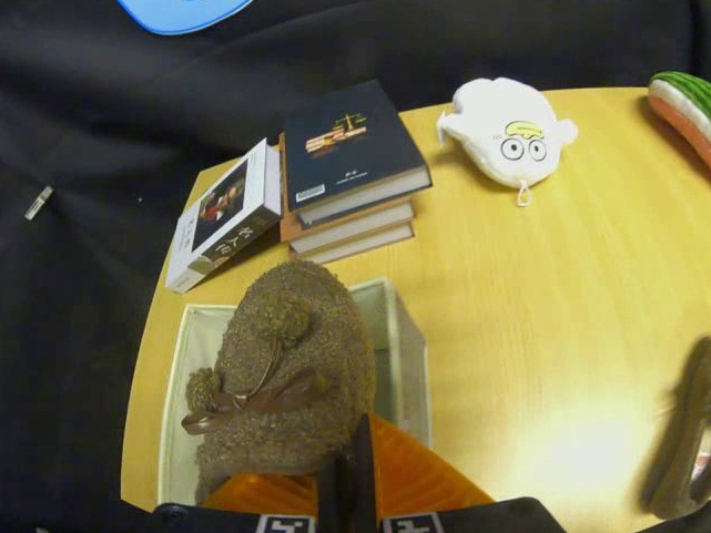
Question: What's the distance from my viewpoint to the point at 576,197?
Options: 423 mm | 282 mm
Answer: 423 mm

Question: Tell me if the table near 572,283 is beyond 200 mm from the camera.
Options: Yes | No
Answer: Yes

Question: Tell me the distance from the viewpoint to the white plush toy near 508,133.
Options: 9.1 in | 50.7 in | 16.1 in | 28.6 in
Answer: 16.1 in

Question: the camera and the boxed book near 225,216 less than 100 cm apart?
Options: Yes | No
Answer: Yes

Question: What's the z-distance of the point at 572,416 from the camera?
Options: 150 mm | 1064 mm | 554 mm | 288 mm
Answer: 288 mm

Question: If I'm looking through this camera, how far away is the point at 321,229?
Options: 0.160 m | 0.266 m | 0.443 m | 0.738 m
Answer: 0.443 m

